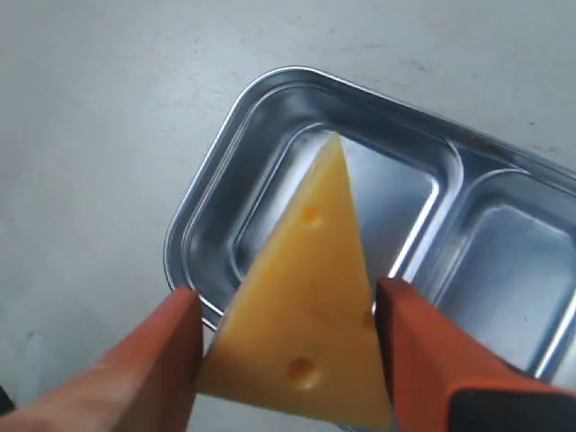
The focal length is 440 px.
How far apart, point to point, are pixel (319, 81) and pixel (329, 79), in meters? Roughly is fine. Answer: About 0.01 m.
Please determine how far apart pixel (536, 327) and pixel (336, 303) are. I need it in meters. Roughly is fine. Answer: About 0.19 m.
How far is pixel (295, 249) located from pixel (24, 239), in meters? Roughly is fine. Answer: About 0.34 m.
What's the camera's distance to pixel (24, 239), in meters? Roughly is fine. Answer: About 0.36 m.
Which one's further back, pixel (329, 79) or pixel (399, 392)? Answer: Pixel (329, 79).
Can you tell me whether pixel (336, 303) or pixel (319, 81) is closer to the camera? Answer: Pixel (336, 303).
